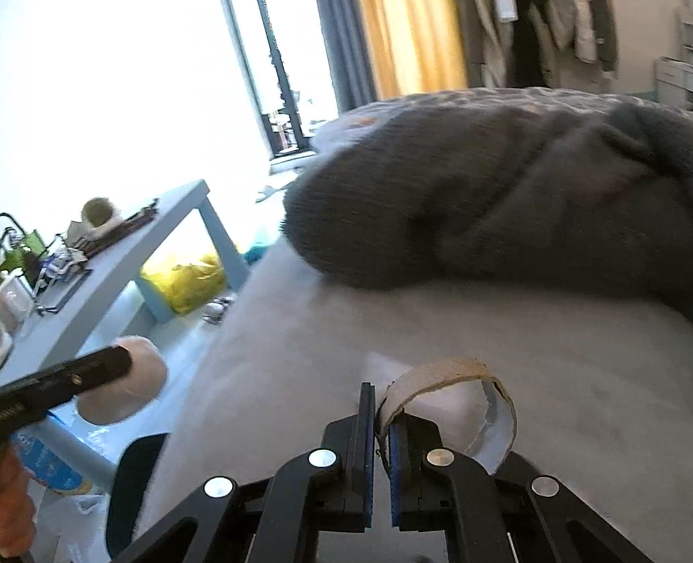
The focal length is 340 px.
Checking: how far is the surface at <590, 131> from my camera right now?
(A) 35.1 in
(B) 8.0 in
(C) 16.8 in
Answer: (B) 8.0 in
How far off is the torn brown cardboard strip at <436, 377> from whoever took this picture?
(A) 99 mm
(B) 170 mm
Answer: (A) 99 mm
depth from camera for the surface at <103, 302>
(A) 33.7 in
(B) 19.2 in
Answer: (B) 19.2 in
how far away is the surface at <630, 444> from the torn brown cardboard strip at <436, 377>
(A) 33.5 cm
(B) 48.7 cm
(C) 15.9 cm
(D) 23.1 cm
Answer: (C) 15.9 cm
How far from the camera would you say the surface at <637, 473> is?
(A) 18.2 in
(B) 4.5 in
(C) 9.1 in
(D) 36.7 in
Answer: (B) 4.5 in
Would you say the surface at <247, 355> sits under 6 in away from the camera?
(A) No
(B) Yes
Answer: (A) No
